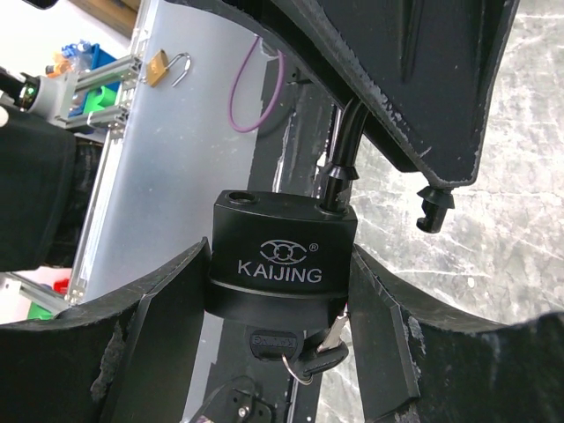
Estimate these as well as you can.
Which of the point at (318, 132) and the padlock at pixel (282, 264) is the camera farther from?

It would be the point at (318, 132).

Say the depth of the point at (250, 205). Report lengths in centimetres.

Maybe 13.0 centimetres.

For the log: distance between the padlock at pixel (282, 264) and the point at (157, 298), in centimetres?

About 4.1 centimetres.

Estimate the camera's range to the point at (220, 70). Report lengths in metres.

The camera is 0.591 metres from the point at (220, 70).

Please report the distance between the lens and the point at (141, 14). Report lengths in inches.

Its depth is about 32.3 inches.

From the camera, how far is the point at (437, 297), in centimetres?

About 32.7 centimetres.

